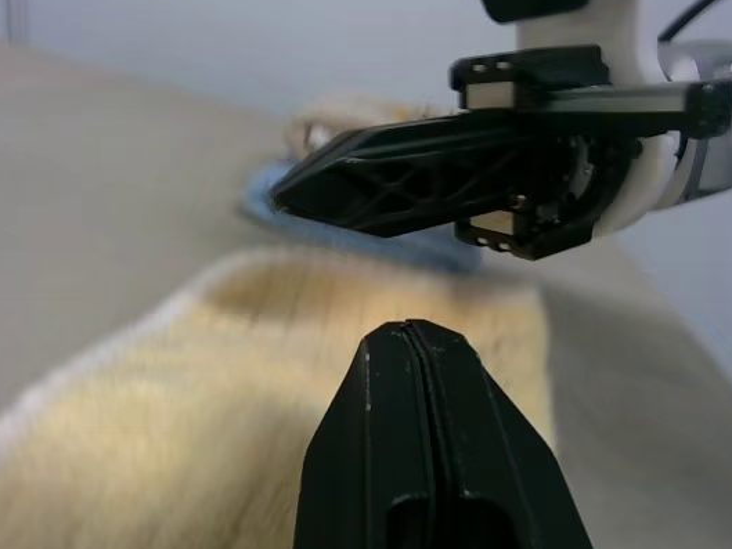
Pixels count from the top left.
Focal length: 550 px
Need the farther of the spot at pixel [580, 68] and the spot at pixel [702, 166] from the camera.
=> I'd go with the spot at pixel [702, 166].
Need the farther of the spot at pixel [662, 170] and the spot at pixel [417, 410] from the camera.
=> I'd go with the spot at pixel [662, 170].
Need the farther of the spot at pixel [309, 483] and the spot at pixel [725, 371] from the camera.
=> I'd go with the spot at pixel [725, 371].
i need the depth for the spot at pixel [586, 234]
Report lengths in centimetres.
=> I'd estimate 17.6 cm.
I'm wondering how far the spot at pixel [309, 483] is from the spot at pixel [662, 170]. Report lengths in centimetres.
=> Roughly 15.1 cm.
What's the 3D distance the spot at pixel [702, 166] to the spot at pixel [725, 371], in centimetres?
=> They're about 19.2 cm apart.
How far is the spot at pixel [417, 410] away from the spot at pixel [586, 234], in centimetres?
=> My estimate is 12.8 cm.
